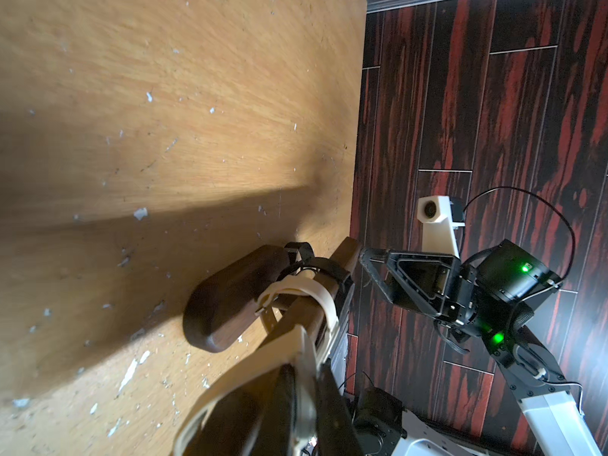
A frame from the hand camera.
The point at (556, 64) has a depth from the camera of 20in.
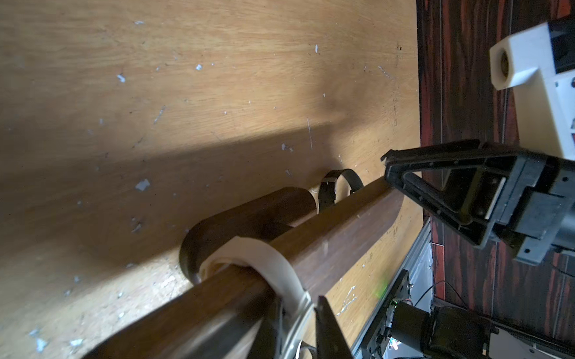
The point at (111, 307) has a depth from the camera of 5in.
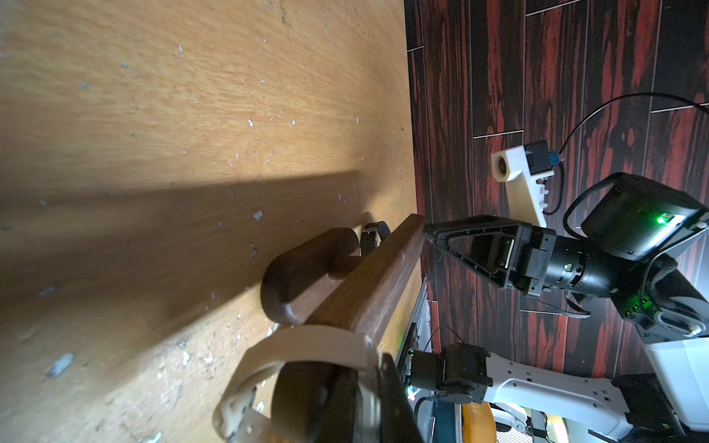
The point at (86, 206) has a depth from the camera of 4in.
